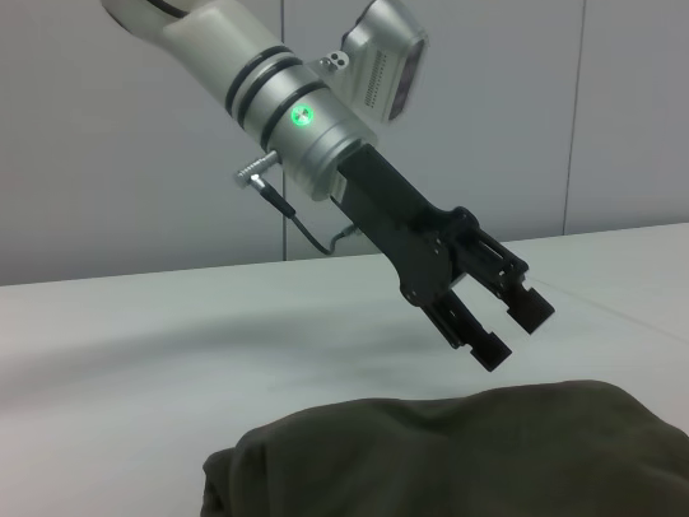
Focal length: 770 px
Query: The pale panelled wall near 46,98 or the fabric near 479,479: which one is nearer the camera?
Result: The fabric is nearer the lens.
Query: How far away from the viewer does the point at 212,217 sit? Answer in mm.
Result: Depth: 888 millimeters.
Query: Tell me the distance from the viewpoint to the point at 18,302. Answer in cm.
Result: Approximately 70.8 centimeters.
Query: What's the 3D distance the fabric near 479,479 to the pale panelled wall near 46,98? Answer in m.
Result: They're about 0.626 meters apart.
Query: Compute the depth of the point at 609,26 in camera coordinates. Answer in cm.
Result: Around 100.0 centimeters.
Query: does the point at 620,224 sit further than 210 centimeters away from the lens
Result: No.
